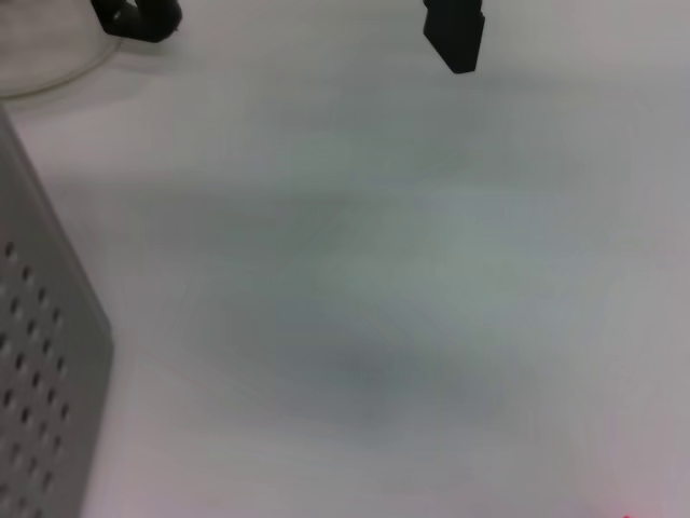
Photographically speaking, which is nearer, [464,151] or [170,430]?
[170,430]

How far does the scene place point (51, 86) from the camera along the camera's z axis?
0.335 meters

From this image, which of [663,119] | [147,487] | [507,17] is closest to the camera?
[147,487]

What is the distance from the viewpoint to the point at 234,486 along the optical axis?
0.703 ft

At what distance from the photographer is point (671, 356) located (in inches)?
9.25

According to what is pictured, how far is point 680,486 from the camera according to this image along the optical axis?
8.24 inches

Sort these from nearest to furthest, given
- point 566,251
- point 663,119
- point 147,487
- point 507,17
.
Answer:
point 147,487
point 566,251
point 663,119
point 507,17

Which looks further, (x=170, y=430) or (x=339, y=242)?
(x=339, y=242)

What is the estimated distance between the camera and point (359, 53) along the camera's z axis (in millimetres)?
343

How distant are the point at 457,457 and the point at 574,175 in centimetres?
13.8

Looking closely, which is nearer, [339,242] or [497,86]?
[339,242]

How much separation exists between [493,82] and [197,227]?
0.527 feet

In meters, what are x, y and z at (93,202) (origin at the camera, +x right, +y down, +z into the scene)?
(-0.107, -0.027, 0.289)

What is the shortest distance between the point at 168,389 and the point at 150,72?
0.595 feet

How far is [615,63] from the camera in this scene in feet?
1.079

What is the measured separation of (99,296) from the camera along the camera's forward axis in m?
0.259

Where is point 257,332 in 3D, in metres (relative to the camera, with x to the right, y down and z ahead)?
(-0.030, 0.026, 0.247)

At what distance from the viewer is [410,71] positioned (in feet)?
1.089

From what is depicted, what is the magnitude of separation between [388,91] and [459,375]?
0.155 meters

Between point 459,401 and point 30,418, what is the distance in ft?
0.440

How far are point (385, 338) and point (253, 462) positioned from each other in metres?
0.064

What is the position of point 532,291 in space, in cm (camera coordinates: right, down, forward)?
(7.4, 1.1, 25.2)

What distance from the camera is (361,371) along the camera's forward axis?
9.28 inches
